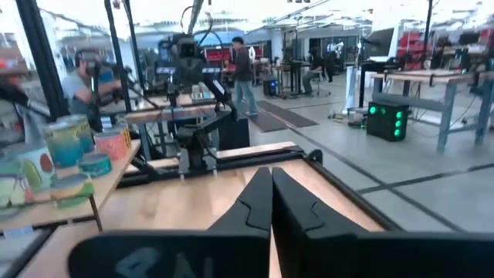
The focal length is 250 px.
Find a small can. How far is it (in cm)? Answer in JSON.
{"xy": [72, 185], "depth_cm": 41.1}
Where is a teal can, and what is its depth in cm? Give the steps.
Location: (95, 163)
Edges: (93, 154), (96, 177)
Apparent size = sqrt((96 - 93)^2 + (177 - 154)^2) = 23 px
True size: about 5.0 cm
Depth = focal length * true size / apparent size = 250 * 5.0 / 23 = 54.3 cm
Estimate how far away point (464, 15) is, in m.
3.750
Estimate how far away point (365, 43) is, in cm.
381.0
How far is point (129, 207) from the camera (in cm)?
66.8
